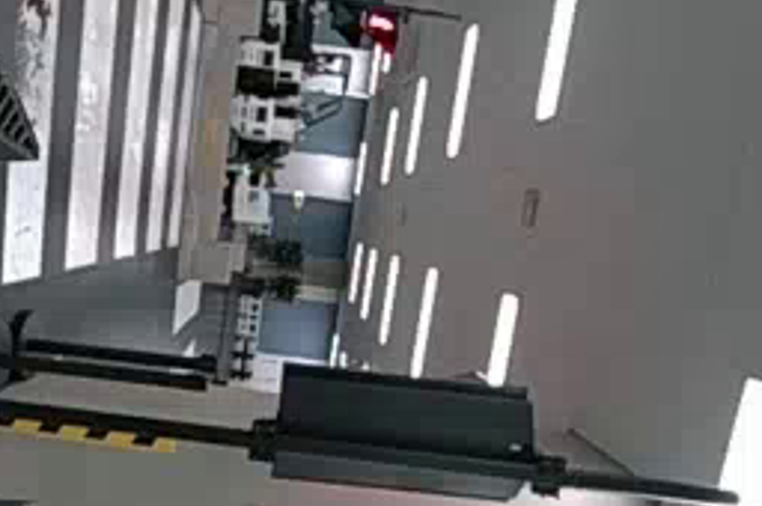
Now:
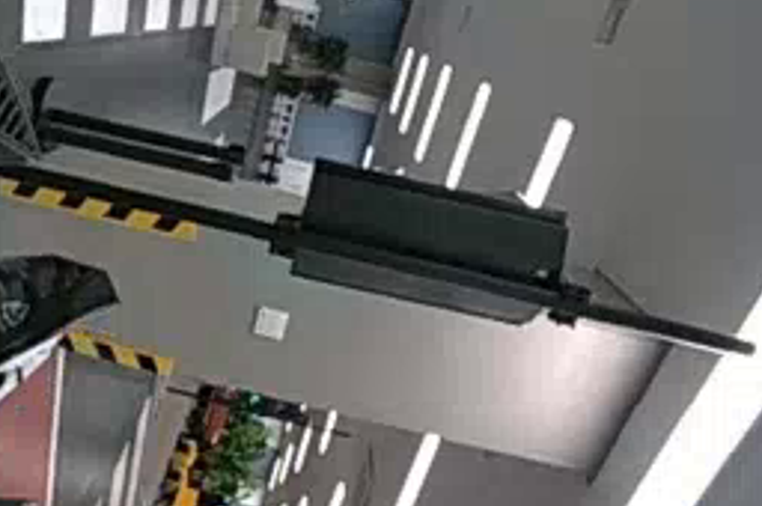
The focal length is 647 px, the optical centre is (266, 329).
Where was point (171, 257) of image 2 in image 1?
[151, 472]
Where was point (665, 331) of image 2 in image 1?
[648, 490]
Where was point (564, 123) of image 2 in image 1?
[510, 298]
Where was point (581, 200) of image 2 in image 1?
[542, 365]
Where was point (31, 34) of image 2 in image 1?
[10, 275]
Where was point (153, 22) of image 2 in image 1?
[122, 250]
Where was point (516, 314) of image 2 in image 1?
[500, 491]
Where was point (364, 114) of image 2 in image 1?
[326, 304]
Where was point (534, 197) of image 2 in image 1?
[495, 372]
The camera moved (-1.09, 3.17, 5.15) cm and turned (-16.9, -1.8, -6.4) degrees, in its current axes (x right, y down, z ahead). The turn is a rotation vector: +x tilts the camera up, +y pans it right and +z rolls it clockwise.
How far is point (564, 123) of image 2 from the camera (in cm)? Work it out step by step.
Same point in image 1: (510, 298)
Lens distortion: small
With the camera's turn undone = (510, 298) rotated by (16.9, 1.8, 6.4) degrees = (561, 128)
Disparity in y = 128 - 123 = 5 px, too small to triangulate
Depth by eye ≈ 389.7 cm
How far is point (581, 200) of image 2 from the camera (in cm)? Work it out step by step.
Same point in image 1: (542, 365)
Lens distortion: small
With the camera's turn undone = (542, 365) rotated by (16.9, 1.8, 6.4) degrees = (577, 204)
Disparity in x = 577 - 581 = -4 px, too small to triangulate
Depth by eye ≈ 344.0 cm
